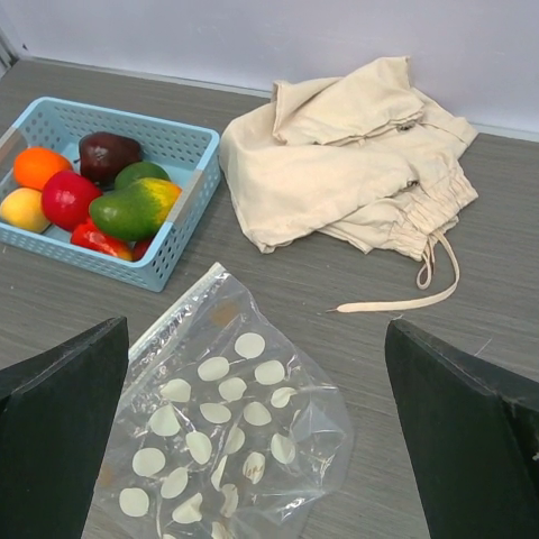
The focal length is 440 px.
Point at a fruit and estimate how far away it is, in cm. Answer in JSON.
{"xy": [130, 213], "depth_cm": 48.7}
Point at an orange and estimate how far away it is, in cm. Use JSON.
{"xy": [36, 163], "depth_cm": 58.3}
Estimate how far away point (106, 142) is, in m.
0.586
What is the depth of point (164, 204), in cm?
50.8
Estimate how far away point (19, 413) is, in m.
0.083
